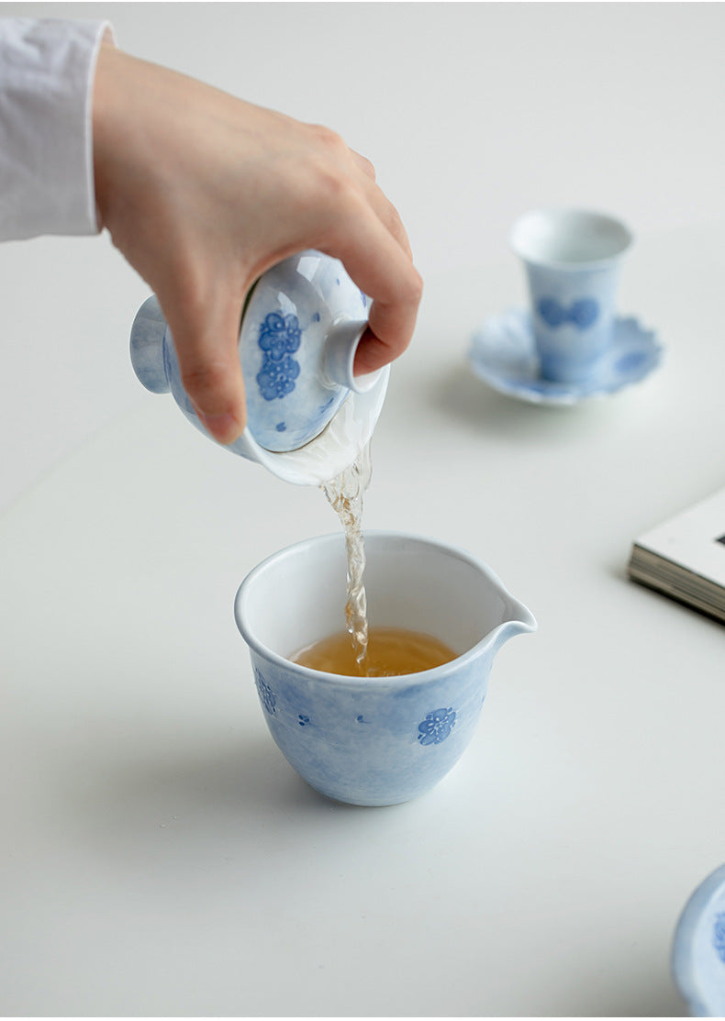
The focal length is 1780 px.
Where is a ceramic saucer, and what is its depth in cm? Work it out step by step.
Position in the image: (521, 360)
Endpoints: (468, 355), (658, 363)
Apparent size = √((658 − 468)² + (363 − 355)²) = 190 px
Physical size ≈ 9.5 cm
Depth = focal length × physical size / apparent size = 1780 × 9.5 / 190 = 89.0 cm
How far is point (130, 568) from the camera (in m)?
0.732
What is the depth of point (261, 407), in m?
0.549
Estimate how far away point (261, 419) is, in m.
0.551
